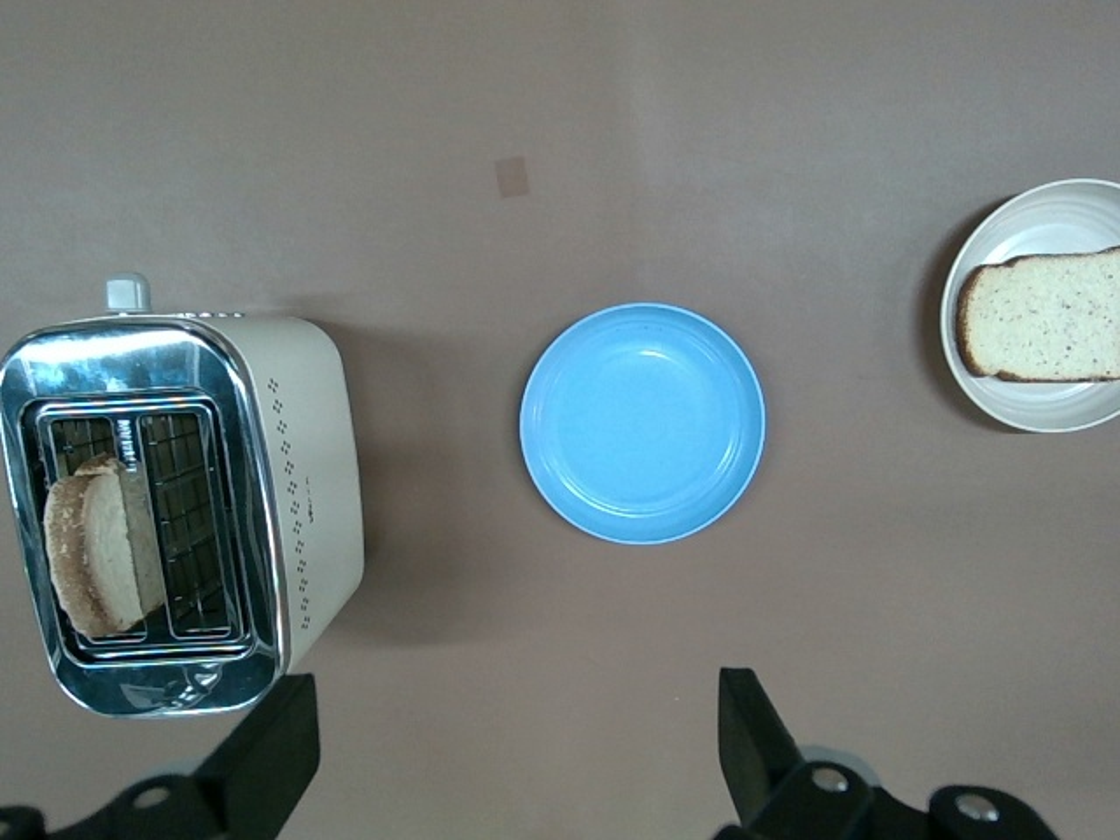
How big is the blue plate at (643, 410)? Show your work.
Physical span ≈ 20.0 cm
Edges: (520, 423), (763, 423)
Apparent span = 763 − 520 = 243 px
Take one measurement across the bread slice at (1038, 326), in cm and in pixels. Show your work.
Physical span ≈ 9.9 cm
Edges: (1038, 256), (1038, 380)
Apparent span = 380 − 256 = 124 px
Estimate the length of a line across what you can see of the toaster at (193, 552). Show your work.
Physical span ≈ 25.1 cm
Edges: (160, 316), (216, 711)
Apparent span = √((216 − 160)² + (711 − 316)²) = 399 px
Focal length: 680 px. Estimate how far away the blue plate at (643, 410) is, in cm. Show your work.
Depth = focal length × physical span ÷ apparent span = 680 × 20.0 ÷ 243 = 56.0 cm
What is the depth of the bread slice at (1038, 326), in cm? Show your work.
Depth = focal length × physical span ÷ apparent span = 680 × 9.9 ÷ 124 = 54.3 cm
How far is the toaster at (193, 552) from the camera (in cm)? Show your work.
Depth = focal length × physical span ÷ apparent span = 680 × 25.1 ÷ 399 = 42.8 cm
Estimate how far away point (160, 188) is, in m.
0.55
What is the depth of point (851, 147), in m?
0.54
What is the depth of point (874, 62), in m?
0.53
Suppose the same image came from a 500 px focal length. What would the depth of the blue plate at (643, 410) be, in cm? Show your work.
Depth = focal length × physical span ÷ apparent span = 500 × 20.0 ÷ 243 = 41.2 cm
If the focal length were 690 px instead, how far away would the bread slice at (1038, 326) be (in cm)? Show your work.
Depth = focal length × physical span ÷ apparent span = 690 × 9.9 ÷ 124 = 55.1 cm
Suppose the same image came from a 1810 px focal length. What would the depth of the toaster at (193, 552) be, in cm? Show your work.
Depth = focal length × physical span ÷ apparent span = 1810 × 25.1 ÷ 399 = 113.9 cm
